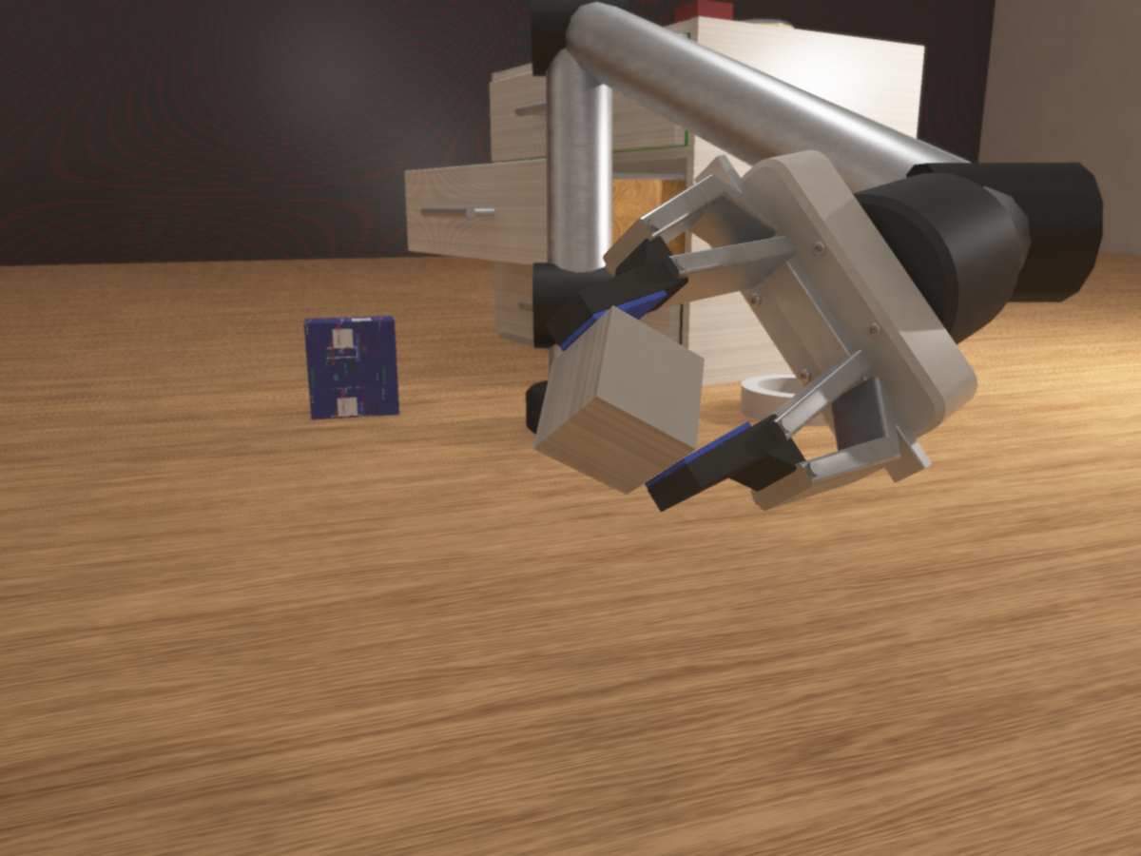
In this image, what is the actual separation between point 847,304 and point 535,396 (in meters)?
0.410

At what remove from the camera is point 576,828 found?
263mm

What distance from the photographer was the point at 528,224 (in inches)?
33.32

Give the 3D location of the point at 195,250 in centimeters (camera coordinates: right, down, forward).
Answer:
(-120.9, -57.2, 283.3)

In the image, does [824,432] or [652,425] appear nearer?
[652,425]

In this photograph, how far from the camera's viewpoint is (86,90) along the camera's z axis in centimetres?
263.5

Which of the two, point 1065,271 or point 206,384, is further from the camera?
point 206,384

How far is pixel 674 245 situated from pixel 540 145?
0.276m

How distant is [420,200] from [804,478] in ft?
2.927

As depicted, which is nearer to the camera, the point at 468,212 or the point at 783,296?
the point at 783,296

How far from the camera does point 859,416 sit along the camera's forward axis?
30.2 centimetres

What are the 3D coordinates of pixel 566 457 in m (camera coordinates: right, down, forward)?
(-0.001, 0.008, 0.240)

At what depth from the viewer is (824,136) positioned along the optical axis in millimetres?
486

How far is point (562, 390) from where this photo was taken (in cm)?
24.0

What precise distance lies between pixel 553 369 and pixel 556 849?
0.456 feet

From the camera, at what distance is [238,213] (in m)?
2.848

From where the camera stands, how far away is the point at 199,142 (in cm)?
276.4

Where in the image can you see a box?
(352, 366)
